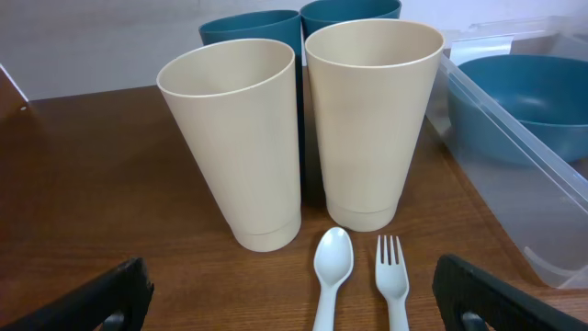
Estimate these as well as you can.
Question: My fingers vs the white plastic fork at <390, 268>: how far apart, left to right, in centimetres? Answer in JSON. Positive means left.
Answer: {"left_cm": -8.0}

Question: What lateral offset separates the container at <531, 188> from the gripper's fingertips, in centimetres? Answer in JSON. Use signs: + is left.
Answer: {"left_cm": -16.3}

Question: What is the fingertip distance to the white plastic spoon at <333, 256>, in centimetres? Answer in JSON.
Answer: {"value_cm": 17.1}

Question: camera to the white plastic fork at <390, 268> distance pls
Use centimetres. Answer in JSON.
Answer: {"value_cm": 24.7}

